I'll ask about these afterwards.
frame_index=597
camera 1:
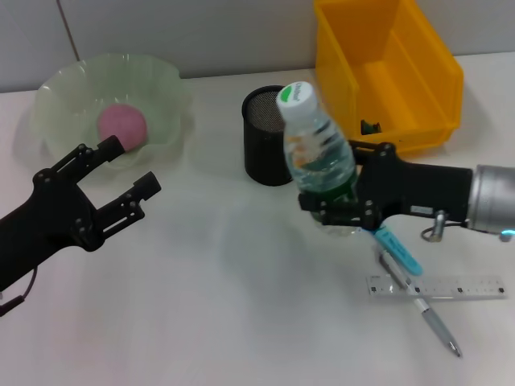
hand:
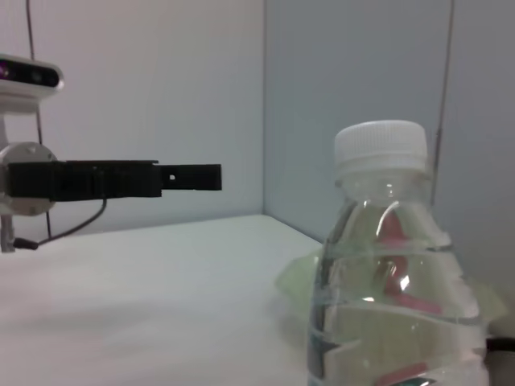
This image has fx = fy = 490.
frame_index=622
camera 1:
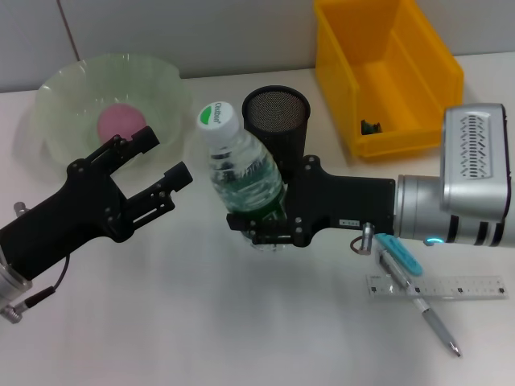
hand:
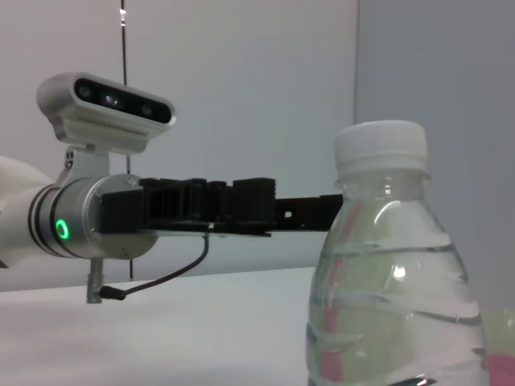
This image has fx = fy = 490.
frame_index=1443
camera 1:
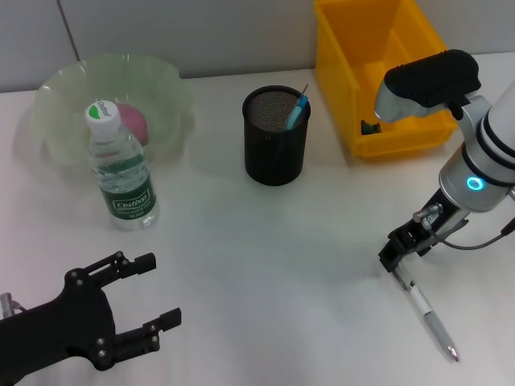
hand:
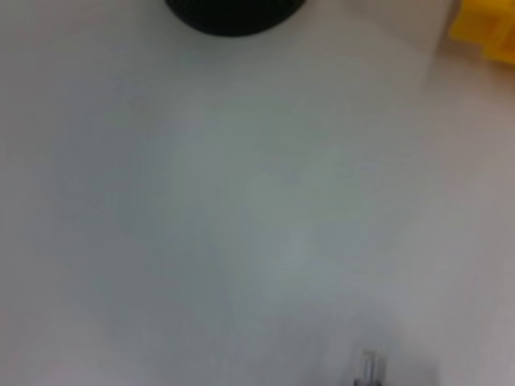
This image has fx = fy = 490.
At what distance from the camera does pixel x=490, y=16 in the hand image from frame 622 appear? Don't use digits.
five hundred sixty-seven millimetres
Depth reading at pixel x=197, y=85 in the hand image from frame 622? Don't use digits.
seven hundred fifty-eight millimetres
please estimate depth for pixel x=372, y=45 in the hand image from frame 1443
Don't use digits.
two hundred fifteen millimetres
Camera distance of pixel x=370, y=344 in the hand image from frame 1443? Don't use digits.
one hundred ninety-six millimetres
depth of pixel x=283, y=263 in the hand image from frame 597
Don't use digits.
six hundred ninety millimetres
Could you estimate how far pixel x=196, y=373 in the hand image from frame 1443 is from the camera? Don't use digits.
one hundred ninety-nine millimetres
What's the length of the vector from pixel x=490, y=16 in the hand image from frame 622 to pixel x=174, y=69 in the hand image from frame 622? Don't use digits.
four hundred thirty-five millimetres
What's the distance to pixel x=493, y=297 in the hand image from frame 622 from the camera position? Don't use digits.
five hundred seventy-nine millimetres
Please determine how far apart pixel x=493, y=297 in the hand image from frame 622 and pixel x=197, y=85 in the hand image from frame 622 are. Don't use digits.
five hundred six millimetres
